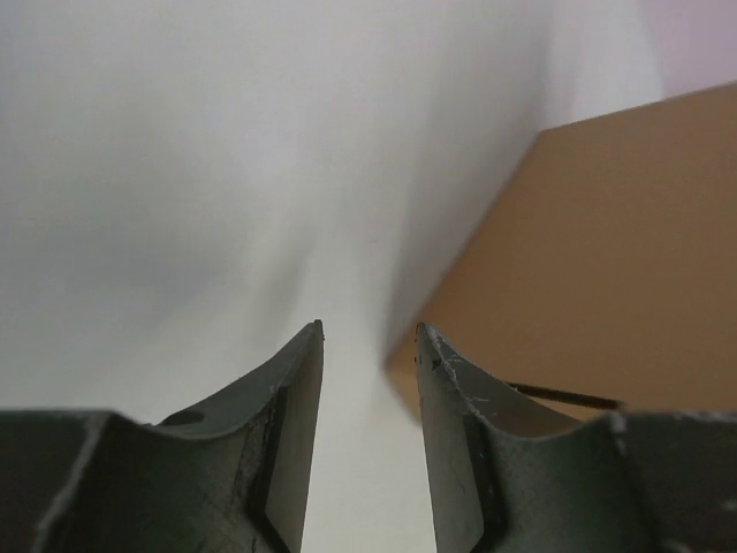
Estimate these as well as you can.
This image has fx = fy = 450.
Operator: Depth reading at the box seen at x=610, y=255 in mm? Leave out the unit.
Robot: 217
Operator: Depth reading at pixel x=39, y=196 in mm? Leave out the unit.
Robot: 127
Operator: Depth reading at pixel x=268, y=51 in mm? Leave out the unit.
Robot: 180
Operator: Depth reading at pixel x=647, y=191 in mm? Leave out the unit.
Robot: 237
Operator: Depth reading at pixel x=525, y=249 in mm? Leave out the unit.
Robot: 258
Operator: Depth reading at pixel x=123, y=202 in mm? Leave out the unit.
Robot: 144
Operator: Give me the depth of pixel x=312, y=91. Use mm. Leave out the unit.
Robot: 198
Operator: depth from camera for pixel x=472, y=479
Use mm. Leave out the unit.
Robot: 65
